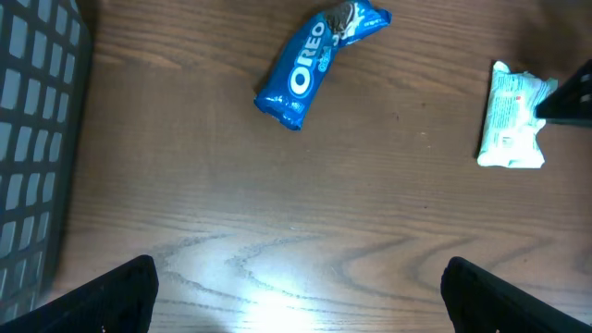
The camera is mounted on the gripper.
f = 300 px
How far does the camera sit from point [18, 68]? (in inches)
8.1 in

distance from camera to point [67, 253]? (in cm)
31.8 cm

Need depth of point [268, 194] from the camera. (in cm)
34.8 cm

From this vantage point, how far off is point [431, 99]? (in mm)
376 mm

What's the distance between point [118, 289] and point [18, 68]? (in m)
0.218 m

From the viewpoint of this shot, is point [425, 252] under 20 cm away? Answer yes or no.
no

